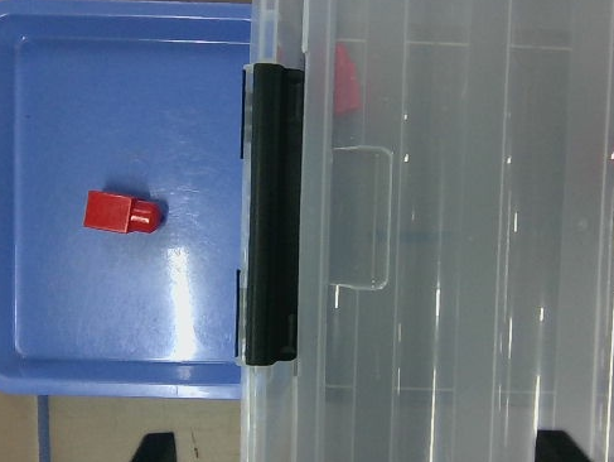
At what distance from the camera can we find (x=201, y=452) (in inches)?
20.82

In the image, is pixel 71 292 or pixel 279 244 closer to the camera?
pixel 279 244

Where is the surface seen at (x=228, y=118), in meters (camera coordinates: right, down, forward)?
(-0.069, -0.099, 0.513)

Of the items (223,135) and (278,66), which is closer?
(278,66)

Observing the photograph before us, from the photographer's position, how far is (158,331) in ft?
1.715

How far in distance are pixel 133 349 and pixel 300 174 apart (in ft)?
0.882

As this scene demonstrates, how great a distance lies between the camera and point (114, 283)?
20.48 inches

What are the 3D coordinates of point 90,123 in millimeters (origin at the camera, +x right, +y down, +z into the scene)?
(-190, -95, 514)

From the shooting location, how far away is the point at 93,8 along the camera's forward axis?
489mm

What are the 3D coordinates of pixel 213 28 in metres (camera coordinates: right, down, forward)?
(-0.079, -0.173, 0.496)

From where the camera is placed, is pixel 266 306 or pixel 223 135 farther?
pixel 223 135

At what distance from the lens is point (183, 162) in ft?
1.691

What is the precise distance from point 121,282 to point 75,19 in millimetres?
228

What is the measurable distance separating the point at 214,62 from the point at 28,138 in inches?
6.97

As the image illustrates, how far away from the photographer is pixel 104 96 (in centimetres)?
51.3

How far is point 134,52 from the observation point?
0.511 metres

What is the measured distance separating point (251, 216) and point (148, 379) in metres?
0.237

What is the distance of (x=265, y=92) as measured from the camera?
1.114 feet

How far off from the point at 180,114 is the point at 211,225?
0.332 ft

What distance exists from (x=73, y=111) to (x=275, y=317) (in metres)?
0.294

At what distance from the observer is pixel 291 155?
0.347 meters
